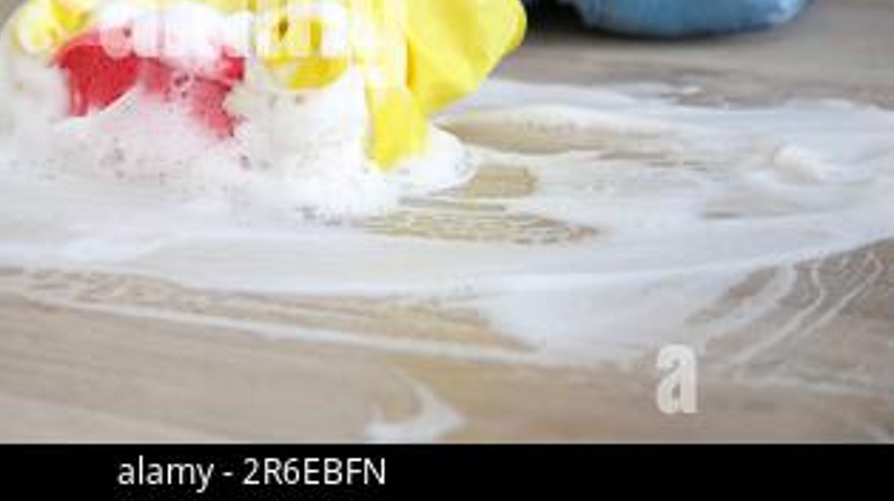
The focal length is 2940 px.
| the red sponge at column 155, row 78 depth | 147 centimetres |
